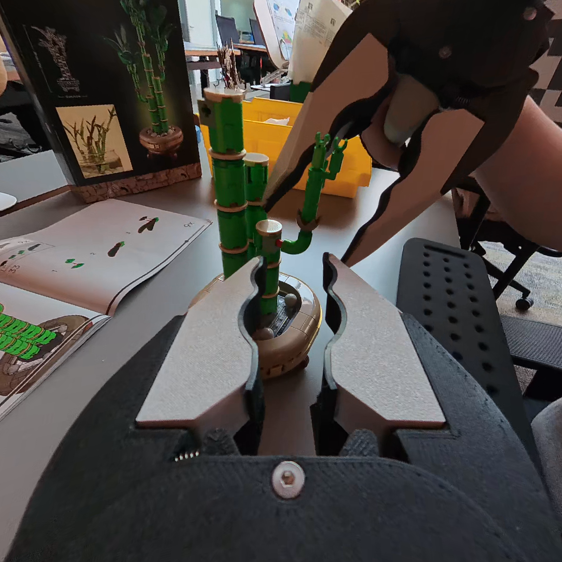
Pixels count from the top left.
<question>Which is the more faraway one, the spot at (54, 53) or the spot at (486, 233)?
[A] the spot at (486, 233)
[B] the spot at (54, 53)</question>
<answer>A</answer>
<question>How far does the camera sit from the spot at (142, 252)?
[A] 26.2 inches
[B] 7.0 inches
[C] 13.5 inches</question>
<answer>C</answer>
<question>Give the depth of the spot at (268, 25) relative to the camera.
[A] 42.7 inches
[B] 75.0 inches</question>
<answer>A</answer>
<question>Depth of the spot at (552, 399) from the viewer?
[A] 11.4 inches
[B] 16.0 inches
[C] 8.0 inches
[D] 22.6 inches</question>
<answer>B</answer>
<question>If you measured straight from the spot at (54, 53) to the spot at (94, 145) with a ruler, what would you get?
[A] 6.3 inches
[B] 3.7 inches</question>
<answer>B</answer>
